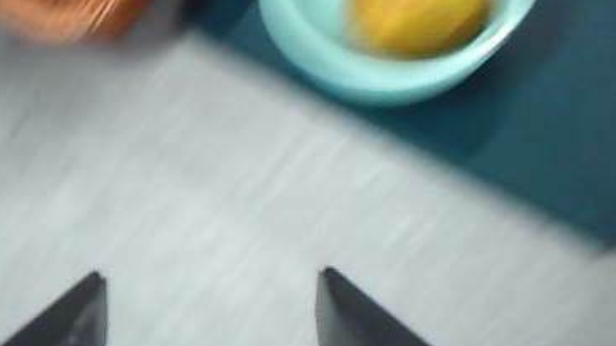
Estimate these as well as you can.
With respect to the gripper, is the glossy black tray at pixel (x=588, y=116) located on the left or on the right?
right
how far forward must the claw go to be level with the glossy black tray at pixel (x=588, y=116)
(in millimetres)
roughly 233 mm
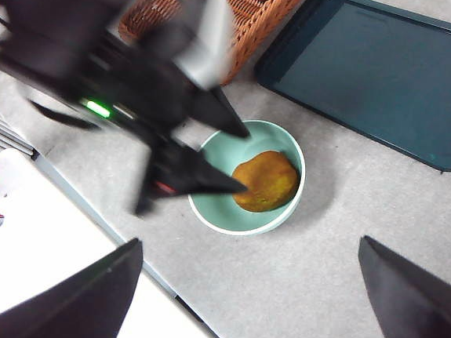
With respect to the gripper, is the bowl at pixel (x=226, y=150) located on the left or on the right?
left
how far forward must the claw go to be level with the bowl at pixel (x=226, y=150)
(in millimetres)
roughly 268 mm
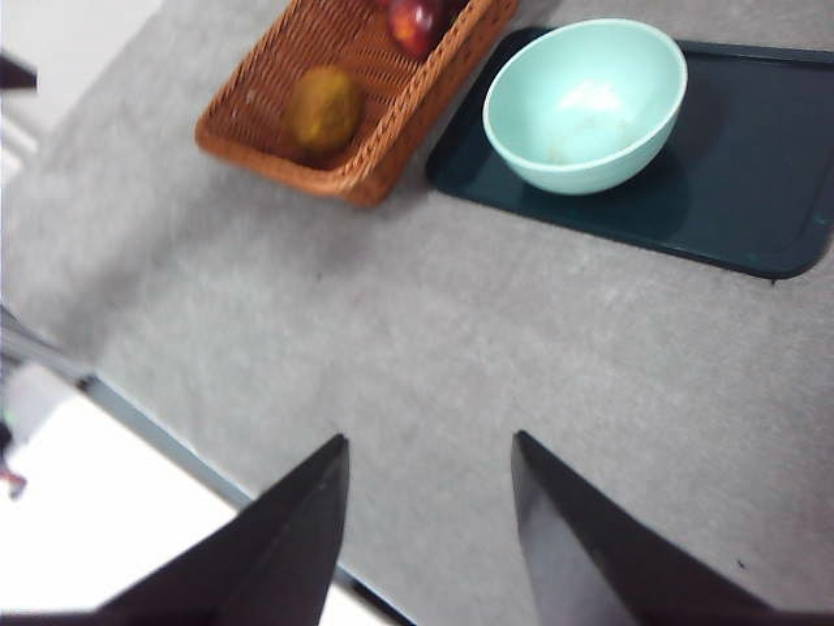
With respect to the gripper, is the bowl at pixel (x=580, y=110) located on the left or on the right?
right
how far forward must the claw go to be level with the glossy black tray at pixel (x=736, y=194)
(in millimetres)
roughly 249 mm
